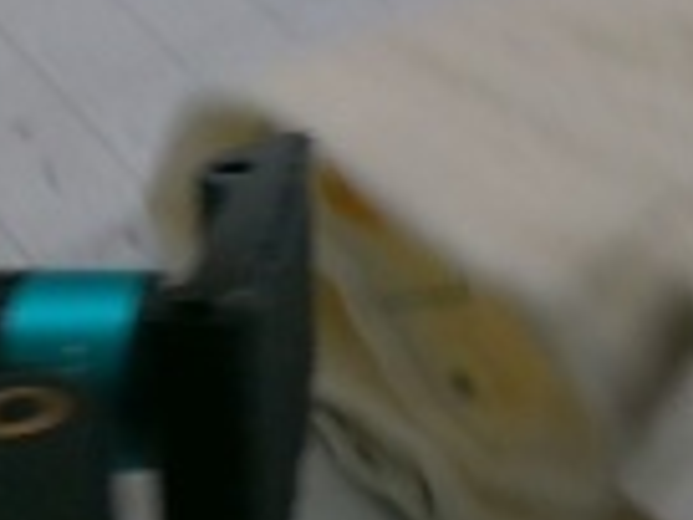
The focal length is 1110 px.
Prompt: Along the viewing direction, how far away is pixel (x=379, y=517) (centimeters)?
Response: 13.6cm.

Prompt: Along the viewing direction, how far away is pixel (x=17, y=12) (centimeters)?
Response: 18.0cm.

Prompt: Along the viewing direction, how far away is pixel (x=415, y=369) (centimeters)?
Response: 10.2cm.

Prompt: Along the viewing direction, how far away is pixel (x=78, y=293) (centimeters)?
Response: 8.2cm.

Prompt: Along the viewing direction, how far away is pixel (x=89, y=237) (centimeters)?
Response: 15.6cm.

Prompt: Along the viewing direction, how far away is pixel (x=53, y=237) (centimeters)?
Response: 15.5cm.

